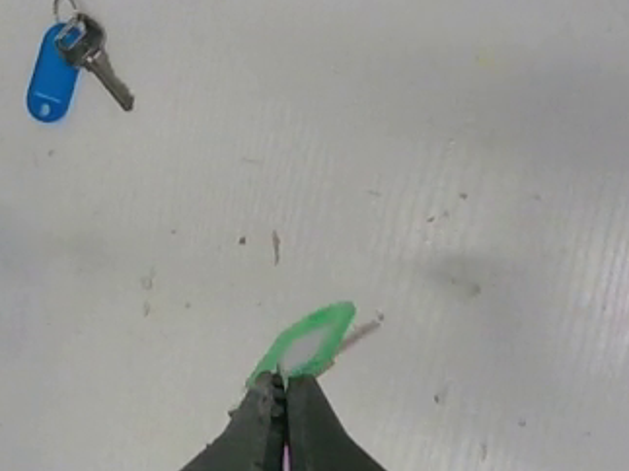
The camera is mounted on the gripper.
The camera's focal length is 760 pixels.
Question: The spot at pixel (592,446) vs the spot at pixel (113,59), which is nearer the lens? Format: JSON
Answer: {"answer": "spot at pixel (592,446)"}

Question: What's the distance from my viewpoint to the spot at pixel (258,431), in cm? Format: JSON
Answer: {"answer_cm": 10.7}

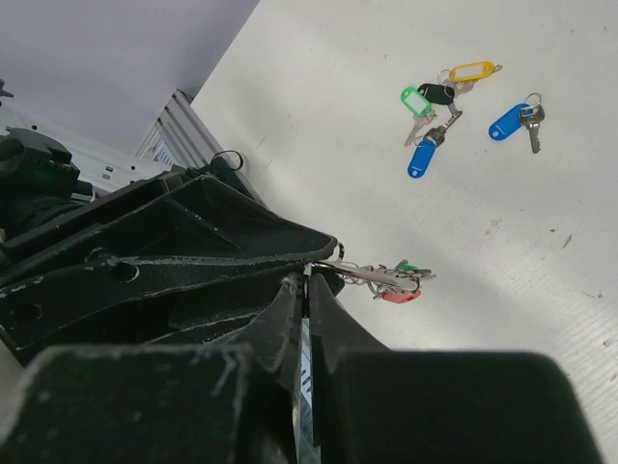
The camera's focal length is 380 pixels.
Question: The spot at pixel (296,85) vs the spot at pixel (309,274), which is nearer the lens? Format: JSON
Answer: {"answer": "spot at pixel (309,274)"}

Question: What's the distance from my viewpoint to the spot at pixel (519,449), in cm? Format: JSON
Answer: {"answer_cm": 2.9}

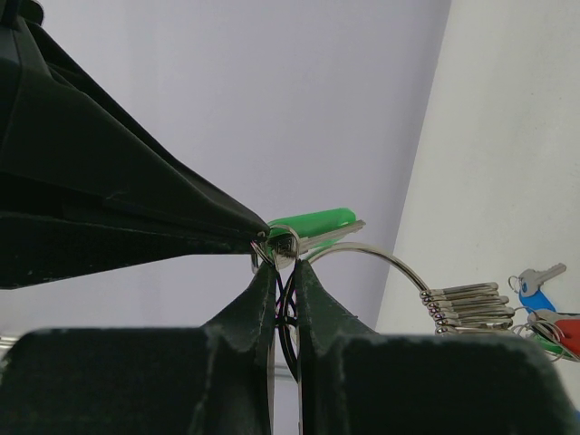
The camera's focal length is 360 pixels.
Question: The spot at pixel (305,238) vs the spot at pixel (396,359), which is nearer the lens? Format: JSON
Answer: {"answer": "spot at pixel (396,359)"}

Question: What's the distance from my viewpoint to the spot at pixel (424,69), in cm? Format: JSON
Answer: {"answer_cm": 64.0}

